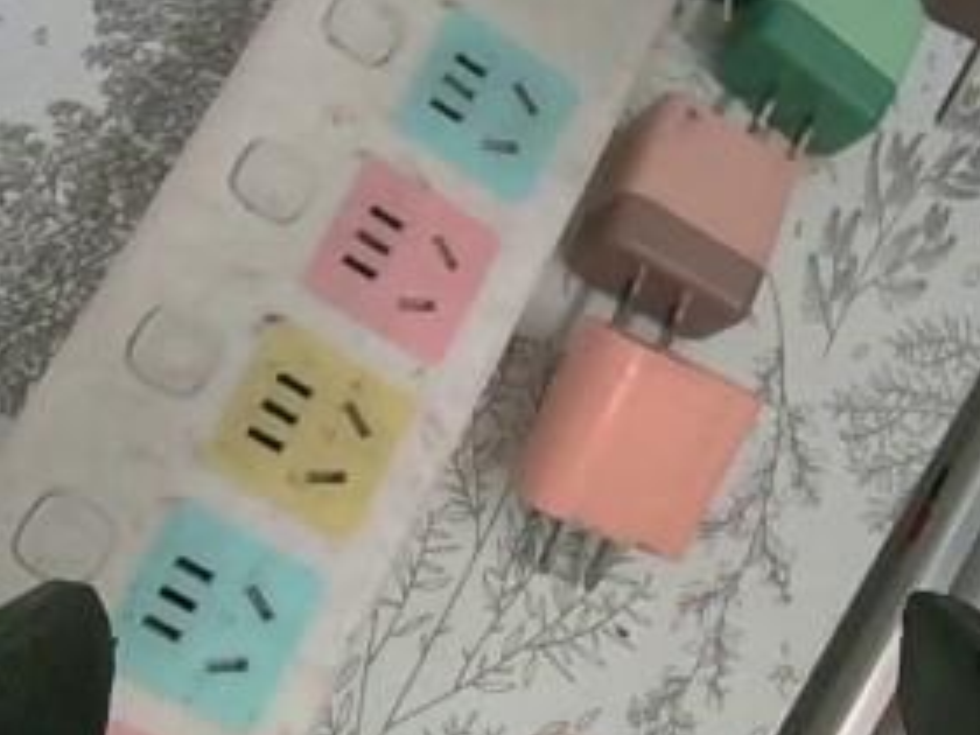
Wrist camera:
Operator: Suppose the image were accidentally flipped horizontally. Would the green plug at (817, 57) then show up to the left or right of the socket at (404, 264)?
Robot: left
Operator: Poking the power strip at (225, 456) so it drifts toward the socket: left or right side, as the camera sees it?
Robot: left
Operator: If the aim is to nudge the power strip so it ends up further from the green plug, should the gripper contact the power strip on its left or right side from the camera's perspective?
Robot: right
